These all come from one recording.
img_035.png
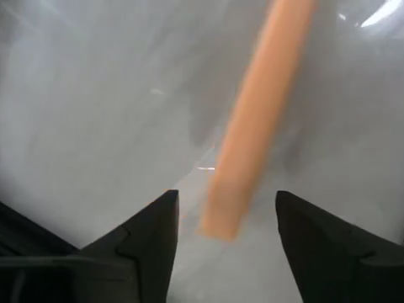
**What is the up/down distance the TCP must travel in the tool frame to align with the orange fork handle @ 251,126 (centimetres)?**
up: 2.9

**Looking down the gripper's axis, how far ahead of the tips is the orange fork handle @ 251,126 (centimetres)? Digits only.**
0.9

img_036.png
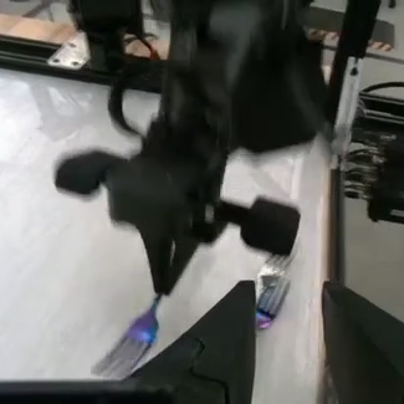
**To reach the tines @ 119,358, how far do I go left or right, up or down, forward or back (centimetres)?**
left: 12.7, down: 17.1, forward: 19.2

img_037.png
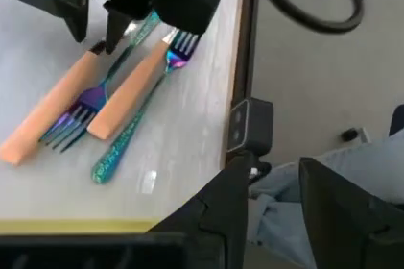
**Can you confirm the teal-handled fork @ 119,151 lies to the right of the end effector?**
no

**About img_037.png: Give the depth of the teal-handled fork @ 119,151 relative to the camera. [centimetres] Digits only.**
26.4

